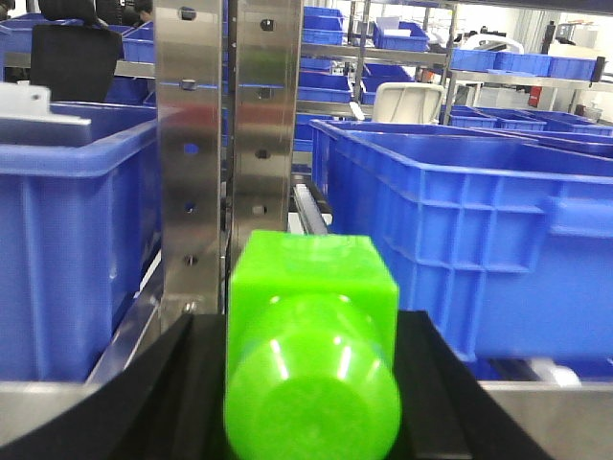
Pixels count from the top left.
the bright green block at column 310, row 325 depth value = 3 in
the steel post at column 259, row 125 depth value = 14 in
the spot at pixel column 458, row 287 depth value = 15 in
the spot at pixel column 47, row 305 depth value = 12 in
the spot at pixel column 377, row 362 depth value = 3 in
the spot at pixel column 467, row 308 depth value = 15 in
